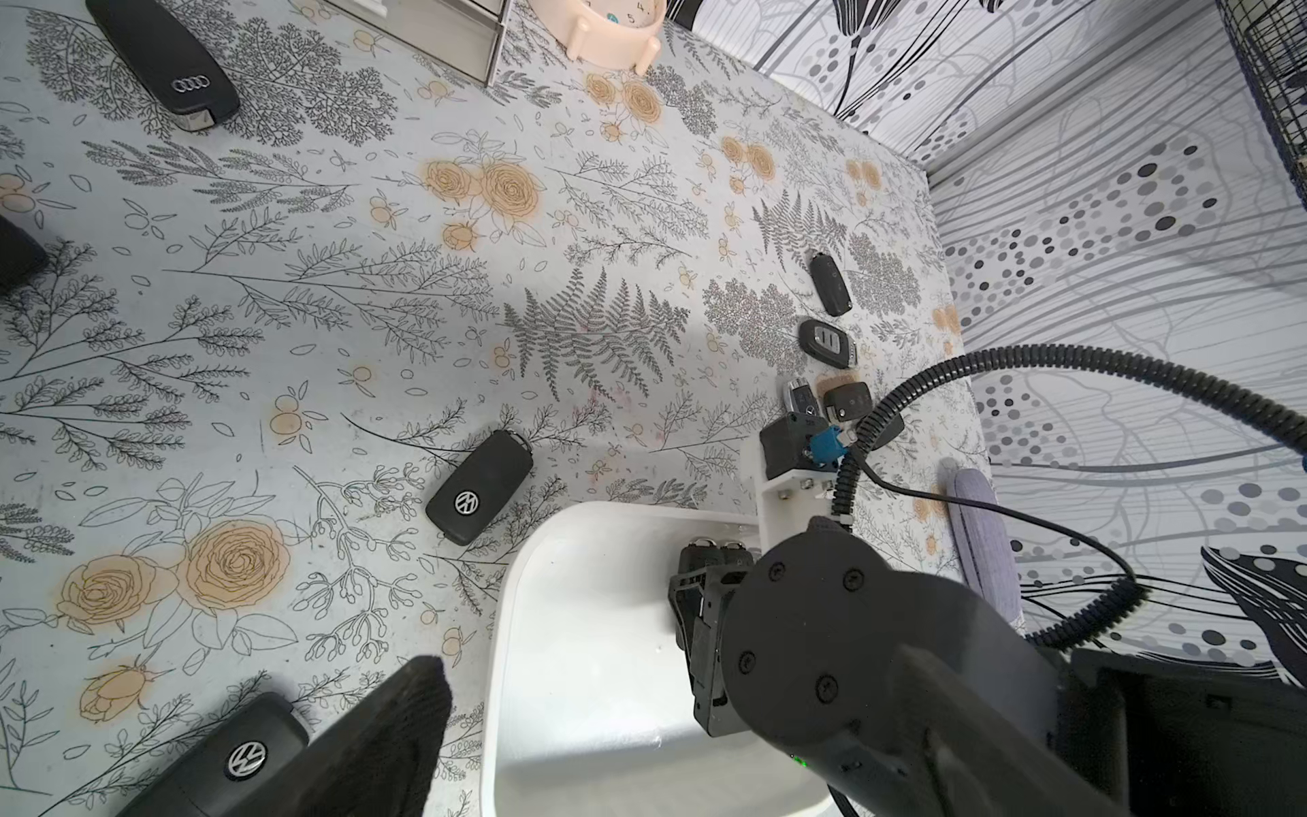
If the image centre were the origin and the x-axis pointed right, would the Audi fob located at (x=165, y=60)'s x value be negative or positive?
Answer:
negative
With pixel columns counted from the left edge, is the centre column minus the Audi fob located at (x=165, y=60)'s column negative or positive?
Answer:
positive
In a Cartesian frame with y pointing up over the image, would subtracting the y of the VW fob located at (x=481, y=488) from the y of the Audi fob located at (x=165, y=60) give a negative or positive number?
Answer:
positive
